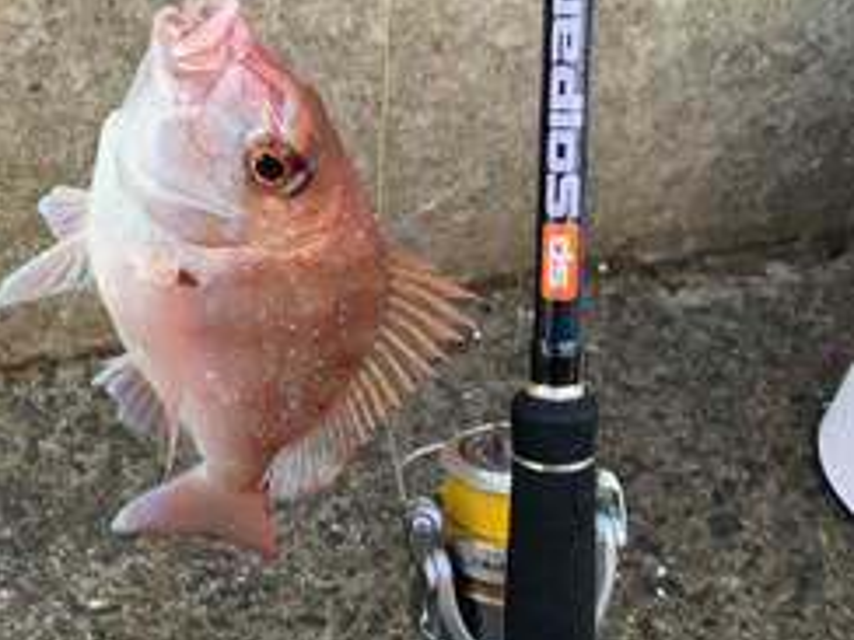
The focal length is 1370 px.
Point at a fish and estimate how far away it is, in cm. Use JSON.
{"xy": [236, 278], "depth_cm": 41.4}
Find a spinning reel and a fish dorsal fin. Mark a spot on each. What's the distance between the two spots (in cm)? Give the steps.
Spinning reel: pixel (439, 613), depth ≈ 47.8 cm
Fish dorsal fin: pixel (376, 375), depth ≈ 46.4 cm
Difference across the image ≈ 8.6 cm
Depth difference = 47.8 - 46.4 = 1.4 cm
Straight-line distance = √(difference across the image² + depth difference²) = √(8.6² + 1.4²) = 8.7 cm
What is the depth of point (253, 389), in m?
0.443
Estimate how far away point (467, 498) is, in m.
0.476
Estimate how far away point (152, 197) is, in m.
0.401
